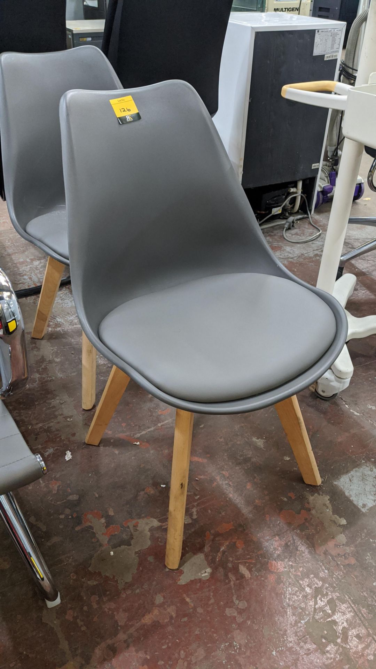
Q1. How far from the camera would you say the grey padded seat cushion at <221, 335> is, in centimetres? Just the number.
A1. 121

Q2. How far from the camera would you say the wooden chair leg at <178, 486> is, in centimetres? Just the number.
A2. 123

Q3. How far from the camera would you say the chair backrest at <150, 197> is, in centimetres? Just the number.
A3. 132

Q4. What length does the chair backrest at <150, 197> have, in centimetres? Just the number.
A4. 44

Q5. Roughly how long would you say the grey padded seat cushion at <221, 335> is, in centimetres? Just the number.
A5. 38

